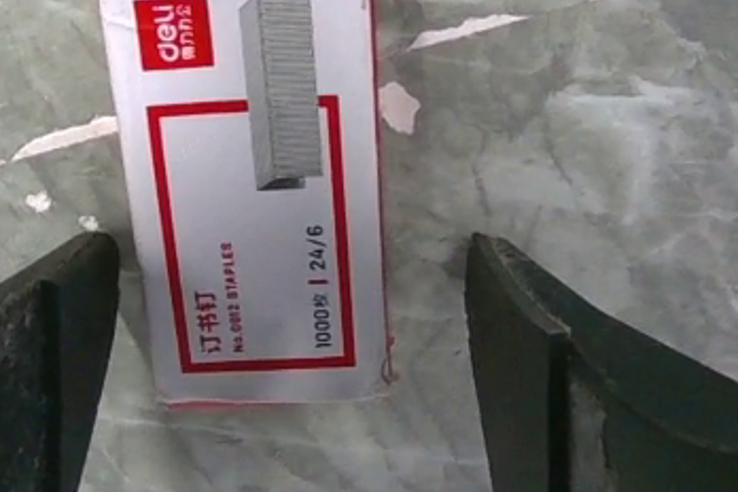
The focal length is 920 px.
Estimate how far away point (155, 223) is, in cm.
13.6
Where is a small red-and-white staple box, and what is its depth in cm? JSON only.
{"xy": [247, 177], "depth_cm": 13.2}
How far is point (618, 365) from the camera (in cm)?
8.8
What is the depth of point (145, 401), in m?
0.163
